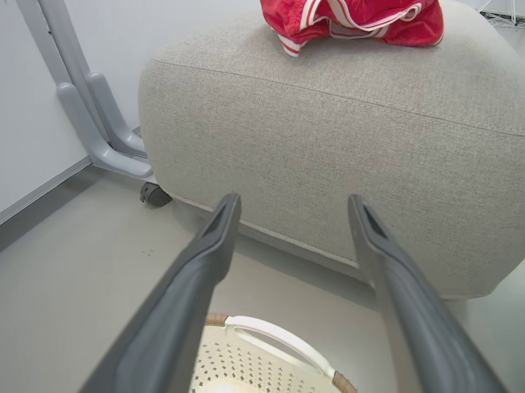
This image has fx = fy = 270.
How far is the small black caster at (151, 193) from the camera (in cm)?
54.9
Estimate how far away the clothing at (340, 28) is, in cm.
30.6
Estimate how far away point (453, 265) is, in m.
0.295
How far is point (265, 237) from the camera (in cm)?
42.6
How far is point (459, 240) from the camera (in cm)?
27.4
